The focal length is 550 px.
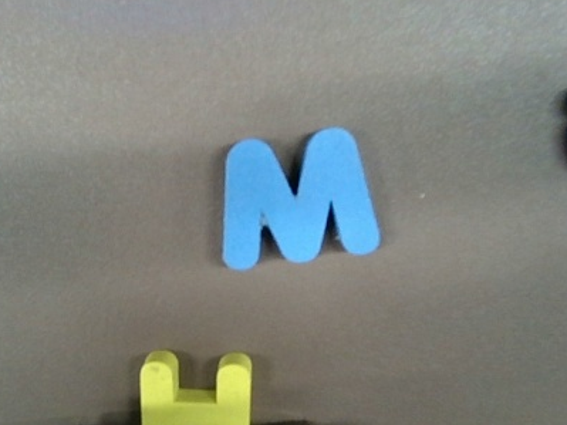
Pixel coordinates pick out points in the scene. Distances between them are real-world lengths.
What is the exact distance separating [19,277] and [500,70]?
0.132m

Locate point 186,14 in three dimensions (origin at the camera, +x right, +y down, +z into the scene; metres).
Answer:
(-0.023, -0.046, 0.132)

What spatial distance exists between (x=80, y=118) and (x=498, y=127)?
102 millimetres

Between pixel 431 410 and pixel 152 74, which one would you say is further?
pixel 431 410

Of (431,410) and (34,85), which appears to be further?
(431,410)

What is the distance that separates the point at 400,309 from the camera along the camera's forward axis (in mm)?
148

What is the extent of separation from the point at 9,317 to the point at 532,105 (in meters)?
0.144

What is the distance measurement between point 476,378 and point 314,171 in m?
0.075

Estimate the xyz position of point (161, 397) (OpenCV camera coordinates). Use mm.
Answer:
(-32, 49, 140)

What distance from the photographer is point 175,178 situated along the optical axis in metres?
0.138

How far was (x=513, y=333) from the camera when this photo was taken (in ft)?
0.497

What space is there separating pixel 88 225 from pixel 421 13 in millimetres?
96

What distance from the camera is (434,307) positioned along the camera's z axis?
14.9 centimetres

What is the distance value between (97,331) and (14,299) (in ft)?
0.078

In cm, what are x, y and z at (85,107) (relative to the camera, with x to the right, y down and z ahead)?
(-4.8, -2.6, 13.4)

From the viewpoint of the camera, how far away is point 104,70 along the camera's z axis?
5.22 inches

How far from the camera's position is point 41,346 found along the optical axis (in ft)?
0.470

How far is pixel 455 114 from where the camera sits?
0.141 meters

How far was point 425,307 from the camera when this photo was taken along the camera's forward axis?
149 millimetres

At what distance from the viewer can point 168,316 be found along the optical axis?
5.68 inches
